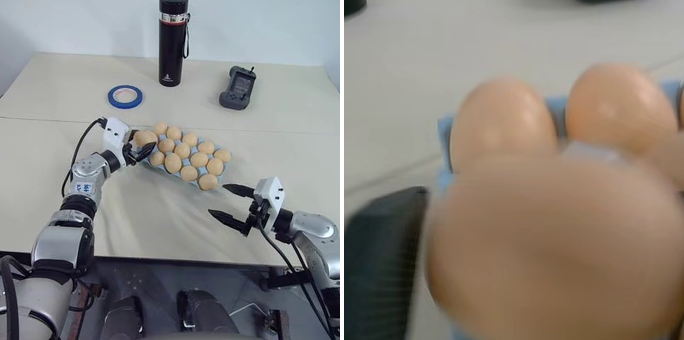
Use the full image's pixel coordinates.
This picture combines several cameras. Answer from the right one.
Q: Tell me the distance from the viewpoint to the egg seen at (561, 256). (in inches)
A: 3.0
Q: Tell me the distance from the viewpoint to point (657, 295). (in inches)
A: 3.1
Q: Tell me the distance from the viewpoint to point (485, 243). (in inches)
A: 3.2
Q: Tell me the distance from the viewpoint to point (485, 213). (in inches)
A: 3.3
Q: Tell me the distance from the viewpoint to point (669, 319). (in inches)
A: 3.2
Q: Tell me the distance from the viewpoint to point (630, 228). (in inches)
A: 3.1
